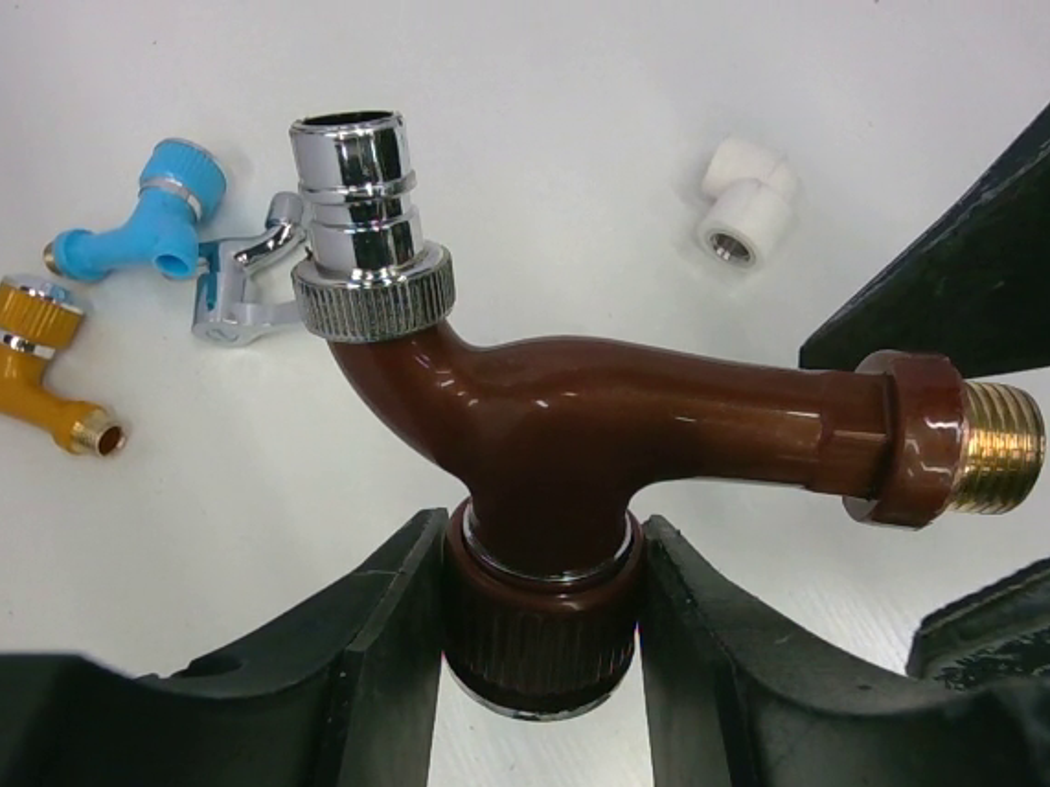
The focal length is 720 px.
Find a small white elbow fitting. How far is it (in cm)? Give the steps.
Position in the image: (753, 184)
Edges: (721, 260), (768, 150)
Span in the image = sqrt((768 - 721)^2 + (260 - 150)^2) = 120 px
Real span ≈ 5.6 cm
Depth = focal length * real span / span in the image = 720 * 5.6 / 120 = 33.6 cm
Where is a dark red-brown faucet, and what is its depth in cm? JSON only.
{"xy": [552, 427], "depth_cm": 10.4}
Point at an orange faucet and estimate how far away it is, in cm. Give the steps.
Position in the image: (34, 317)
Edges: (29, 421), (46, 279)
Span in the image = sqrt((46 - 29)^2 + (421 - 279)^2) = 143 px
Real span ≈ 7.3 cm
Depth = focal length * real span / span in the image = 720 * 7.3 / 143 = 36.8 cm
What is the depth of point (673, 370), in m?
0.11
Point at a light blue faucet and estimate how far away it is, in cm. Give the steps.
Position in the image: (184, 184)
Edges: (98, 280), (219, 170)
Span in the image = sqrt((219 - 98)^2 + (280 - 170)^2) = 164 px
Real span ≈ 8.9 cm
Depth = focal length * real span / span in the image = 720 * 8.9 / 164 = 39.1 cm
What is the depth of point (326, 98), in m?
0.41
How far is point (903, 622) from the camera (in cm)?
32.8
